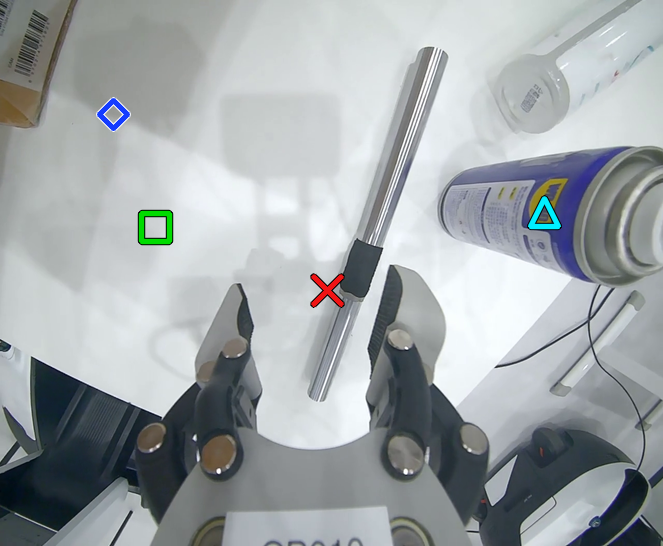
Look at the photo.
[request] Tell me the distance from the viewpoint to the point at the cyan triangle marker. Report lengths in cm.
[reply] 8.1
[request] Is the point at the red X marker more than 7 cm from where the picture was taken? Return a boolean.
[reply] True
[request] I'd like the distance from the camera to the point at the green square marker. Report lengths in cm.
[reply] 16.1
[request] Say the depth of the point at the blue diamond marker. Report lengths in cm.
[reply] 13.8
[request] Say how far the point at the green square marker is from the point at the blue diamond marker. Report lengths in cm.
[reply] 7.0
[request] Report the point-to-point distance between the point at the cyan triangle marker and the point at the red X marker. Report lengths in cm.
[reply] 12.5
